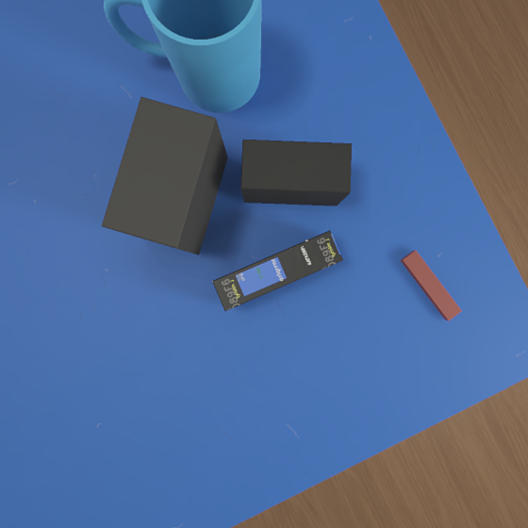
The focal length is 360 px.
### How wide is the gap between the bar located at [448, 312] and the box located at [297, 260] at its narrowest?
~2.3 inches

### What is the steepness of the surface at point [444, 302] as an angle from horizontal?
~0 deg

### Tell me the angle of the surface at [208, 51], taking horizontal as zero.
~90 deg

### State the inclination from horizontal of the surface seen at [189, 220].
~89 deg

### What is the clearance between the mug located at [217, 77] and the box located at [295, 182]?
~1.9 inches

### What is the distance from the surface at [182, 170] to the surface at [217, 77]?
~3.3 inches

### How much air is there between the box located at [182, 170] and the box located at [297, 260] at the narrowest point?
~1.1 inches

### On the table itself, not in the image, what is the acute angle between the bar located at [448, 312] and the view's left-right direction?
~53 deg

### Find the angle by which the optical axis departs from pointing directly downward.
~2 deg

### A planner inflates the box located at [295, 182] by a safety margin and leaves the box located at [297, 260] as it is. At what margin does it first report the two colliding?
~1.1 inches

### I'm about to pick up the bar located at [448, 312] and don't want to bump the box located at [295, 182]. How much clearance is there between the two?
~3.0 inches

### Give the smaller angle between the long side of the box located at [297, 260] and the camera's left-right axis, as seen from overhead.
~23 deg

